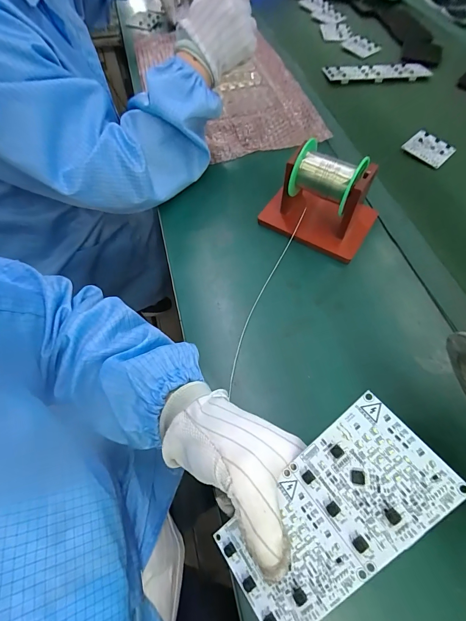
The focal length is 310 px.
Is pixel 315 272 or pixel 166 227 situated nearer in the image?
pixel 315 272

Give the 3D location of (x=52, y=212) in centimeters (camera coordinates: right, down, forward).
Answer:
(-31.3, -17.0, 54.1)

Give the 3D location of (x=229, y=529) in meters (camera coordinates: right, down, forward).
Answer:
(-0.002, 0.144, 0.205)

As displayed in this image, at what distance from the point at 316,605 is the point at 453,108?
0.77m

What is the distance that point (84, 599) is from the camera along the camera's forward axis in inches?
7.17

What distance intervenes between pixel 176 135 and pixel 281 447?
0.41m

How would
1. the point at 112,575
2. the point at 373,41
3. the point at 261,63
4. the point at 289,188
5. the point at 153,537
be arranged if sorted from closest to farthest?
the point at 112,575, the point at 153,537, the point at 289,188, the point at 261,63, the point at 373,41

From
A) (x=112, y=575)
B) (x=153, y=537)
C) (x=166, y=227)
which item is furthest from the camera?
(x=166, y=227)

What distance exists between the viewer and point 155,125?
41.7cm

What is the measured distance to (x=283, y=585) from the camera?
0.18m

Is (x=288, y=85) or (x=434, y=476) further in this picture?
(x=288, y=85)

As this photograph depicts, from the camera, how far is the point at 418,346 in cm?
35.0

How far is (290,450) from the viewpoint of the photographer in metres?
0.20

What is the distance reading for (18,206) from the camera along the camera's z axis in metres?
0.52

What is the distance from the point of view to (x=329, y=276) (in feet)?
1.31

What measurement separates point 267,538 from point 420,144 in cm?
60.6

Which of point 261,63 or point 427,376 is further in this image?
point 261,63

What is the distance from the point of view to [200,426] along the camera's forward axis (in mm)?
206

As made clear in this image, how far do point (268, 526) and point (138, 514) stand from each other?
22.6cm

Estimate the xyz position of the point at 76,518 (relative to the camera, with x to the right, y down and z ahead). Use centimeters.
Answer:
(-9.9, 13.1, 19.6)

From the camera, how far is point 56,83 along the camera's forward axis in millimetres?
344

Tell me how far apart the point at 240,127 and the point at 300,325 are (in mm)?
375

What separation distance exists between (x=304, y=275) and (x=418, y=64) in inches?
24.25
